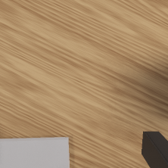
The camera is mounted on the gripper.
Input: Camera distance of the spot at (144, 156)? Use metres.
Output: Measured from the camera, the spot at (144, 156) is 0.163 metres away.
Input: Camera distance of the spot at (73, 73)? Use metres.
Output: Measured from the camera, the spot at (73, 73) is 0.259 metres away.
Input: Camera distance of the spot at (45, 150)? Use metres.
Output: Measured from the camera, the spot at (45, 150) is 0.228 metres away.
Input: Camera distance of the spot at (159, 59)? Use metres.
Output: Measured from the camera, the spot at (159, 59) is 0.277 metres away.
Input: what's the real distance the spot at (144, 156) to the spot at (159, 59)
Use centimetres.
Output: In the real scene, the spot at (144, 156) and the spot at (159, 59) are separated by 12.5 centimetres, point to point.
